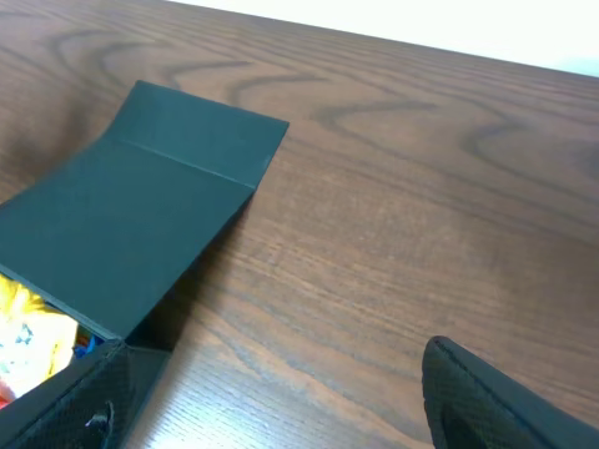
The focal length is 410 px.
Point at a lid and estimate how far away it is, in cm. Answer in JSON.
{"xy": [101, 235], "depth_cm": 35.2}
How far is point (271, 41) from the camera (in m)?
0.449
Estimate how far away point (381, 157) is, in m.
0.371
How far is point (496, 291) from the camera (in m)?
0.311
